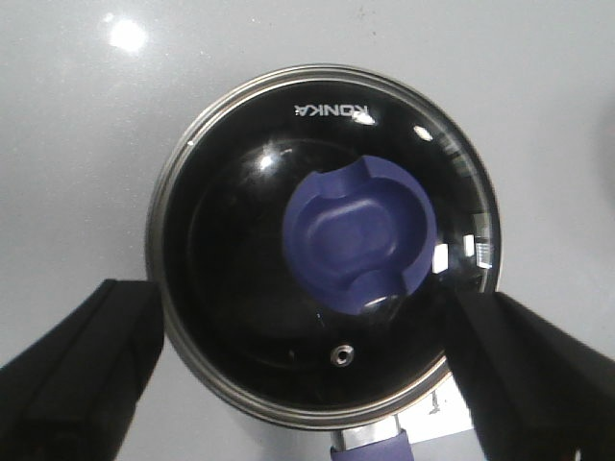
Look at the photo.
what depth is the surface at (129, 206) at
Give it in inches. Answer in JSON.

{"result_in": 11.9}

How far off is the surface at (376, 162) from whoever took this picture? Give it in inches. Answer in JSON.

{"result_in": 7.3}

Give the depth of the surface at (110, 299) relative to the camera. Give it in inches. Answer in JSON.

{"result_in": 3.8}

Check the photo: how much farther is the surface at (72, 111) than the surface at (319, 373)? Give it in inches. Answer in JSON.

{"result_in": 3.3}

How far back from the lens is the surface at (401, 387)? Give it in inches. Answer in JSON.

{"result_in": 8.8}

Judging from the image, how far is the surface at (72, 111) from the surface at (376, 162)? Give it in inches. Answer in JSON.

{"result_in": 8.5}

